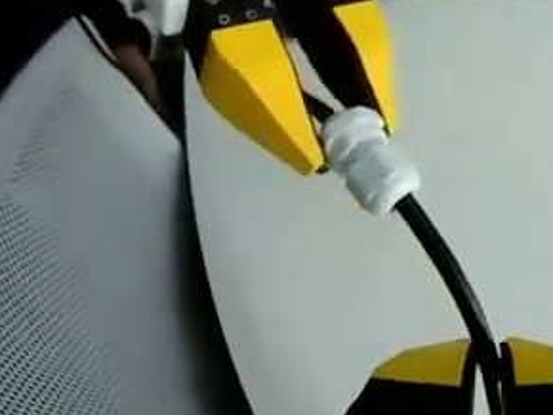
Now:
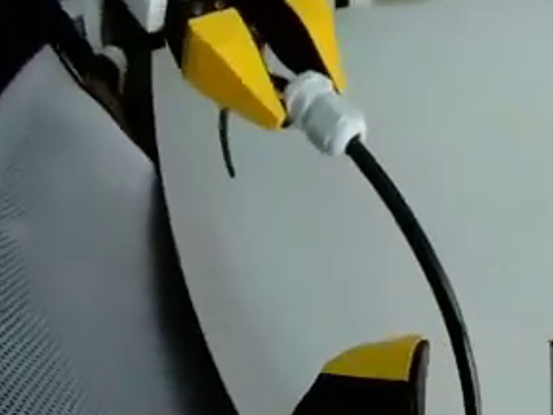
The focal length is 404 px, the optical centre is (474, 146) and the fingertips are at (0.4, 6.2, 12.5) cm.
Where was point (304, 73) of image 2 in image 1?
[351, 109]
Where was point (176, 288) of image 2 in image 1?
[197, 281]
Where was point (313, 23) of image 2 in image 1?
[365, 45]
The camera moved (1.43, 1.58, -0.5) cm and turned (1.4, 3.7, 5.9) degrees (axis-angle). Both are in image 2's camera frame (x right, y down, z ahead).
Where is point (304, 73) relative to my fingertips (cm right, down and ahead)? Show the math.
Same point in image 1: (351, 109)
Lens distortion: too large to triangulate
Depth ≈ 14.5 cm
Right of the camera ≈ -6.6 cm
Down from the camera ≈ -2.8 cm
From the fingertips = (right, down, depth) - fingertips = (-6.6, -2.8, 14.5) - (0.4, 6.2, 12.5) = (-7.0, -9.0, 2.0) cm
Between the fingers? no
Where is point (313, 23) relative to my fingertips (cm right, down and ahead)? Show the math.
Same point in image 1: (365, 45)
Lens distortion: too large to triangulate
Depth ≈ 14.5 cm
Right of the camera ≈ -6.3 cm
Down from the camera ≈ -4.8 cm
From the fingertips = (right, down, depth) - fingertips = (-6.3, -4.8, 14.5) - (0.4, 6.2, 12.5) = (-6.7, -11.0, 2.0) cm
Between the fingers? no
